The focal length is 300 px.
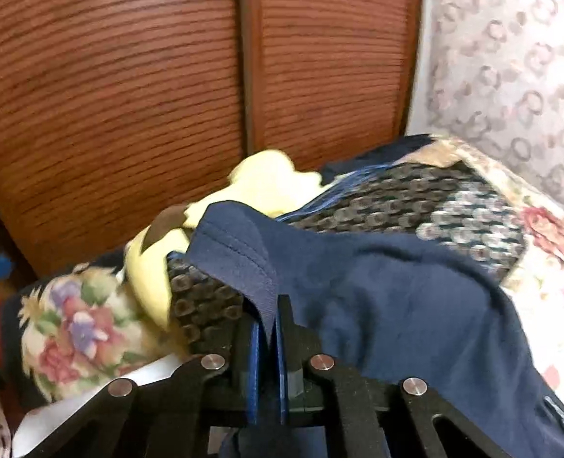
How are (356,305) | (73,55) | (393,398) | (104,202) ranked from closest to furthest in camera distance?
(393,398)
(356,305)
(73,55)
(104,202)

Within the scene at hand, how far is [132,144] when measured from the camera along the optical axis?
58.8 centimetres

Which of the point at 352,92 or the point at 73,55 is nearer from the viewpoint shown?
the point at 73,55

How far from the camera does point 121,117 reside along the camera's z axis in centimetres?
53.8

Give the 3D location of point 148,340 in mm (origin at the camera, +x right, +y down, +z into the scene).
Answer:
(-237, 199, 475)

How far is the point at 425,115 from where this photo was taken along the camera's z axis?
1.867 metres

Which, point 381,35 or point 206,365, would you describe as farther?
point 381,35

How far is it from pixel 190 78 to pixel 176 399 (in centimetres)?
66.4

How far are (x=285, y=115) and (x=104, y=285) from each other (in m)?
0.616

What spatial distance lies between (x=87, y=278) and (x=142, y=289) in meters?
0.267

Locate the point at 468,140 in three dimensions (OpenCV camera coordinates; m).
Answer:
(1.236, -0.579, 1.657)

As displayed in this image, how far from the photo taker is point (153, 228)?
1.425 feet

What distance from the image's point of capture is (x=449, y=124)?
5.696 ft

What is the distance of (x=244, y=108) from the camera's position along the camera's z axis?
0.708m

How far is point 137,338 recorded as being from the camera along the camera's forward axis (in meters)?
0.477

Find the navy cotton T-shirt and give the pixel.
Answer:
(404, 295)

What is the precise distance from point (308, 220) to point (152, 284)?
0.853ft

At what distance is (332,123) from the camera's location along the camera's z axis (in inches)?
35.12
